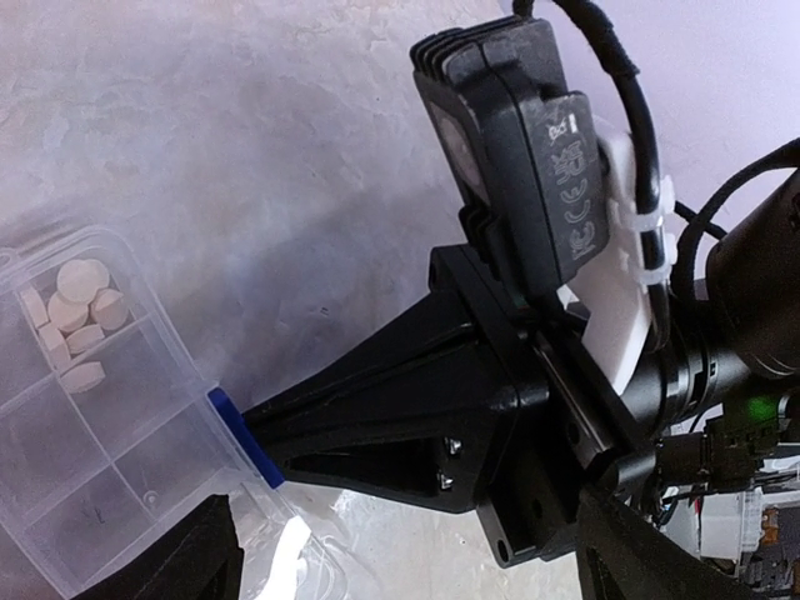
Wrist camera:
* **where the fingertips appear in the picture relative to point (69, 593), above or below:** above
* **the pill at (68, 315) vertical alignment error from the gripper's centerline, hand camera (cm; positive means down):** -4
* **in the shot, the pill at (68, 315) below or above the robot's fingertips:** above
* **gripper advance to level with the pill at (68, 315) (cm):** 3
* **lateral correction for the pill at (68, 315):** left
